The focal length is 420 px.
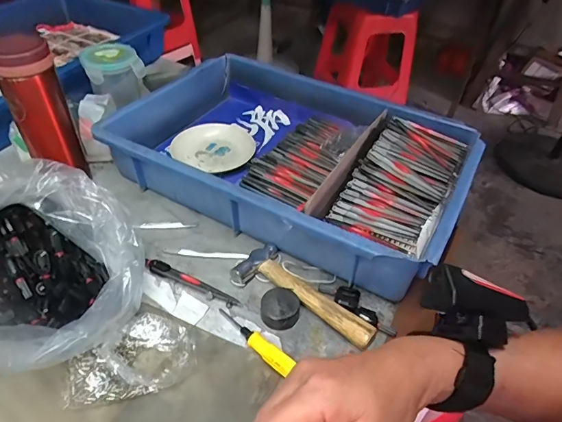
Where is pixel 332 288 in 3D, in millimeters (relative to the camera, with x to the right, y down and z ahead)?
(55, 84, 450)

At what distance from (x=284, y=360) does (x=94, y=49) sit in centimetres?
52.8

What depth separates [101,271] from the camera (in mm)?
417

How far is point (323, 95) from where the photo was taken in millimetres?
656

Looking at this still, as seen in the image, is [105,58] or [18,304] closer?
[18,304]

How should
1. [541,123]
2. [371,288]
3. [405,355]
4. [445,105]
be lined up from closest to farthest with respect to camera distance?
1. [405,355]
2. [371,288]
3. [541,123]
4. [445,105]

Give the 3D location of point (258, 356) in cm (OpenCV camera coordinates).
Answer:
(-2.1, 13.6, 38.7)

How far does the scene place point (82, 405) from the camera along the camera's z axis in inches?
13.52

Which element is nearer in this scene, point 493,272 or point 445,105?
point 493,272

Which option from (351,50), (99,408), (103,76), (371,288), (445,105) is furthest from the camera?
(445,105)

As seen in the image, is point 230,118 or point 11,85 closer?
point 11,85

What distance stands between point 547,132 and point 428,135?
192.5 centimetres

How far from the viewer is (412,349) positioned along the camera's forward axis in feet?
0.897

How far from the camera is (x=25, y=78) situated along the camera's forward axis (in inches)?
17.45

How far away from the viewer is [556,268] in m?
1.353

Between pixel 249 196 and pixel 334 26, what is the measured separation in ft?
5.380

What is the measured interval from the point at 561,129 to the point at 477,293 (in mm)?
2162

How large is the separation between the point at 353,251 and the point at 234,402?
0.562 feet

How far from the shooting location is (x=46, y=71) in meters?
0.456

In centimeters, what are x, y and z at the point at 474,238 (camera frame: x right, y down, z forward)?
(66.6, 9.3, 142.9)

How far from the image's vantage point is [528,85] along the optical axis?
2161 mm

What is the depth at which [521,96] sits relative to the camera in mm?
2201

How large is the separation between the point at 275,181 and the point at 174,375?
0.266m
